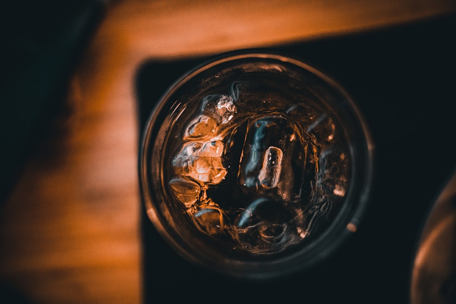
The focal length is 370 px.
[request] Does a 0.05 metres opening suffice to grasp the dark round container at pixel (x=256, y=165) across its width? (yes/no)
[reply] No.
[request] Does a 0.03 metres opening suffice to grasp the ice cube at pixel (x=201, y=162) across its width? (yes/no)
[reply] Yes.
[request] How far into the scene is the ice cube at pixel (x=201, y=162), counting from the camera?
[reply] 0.149 metres.
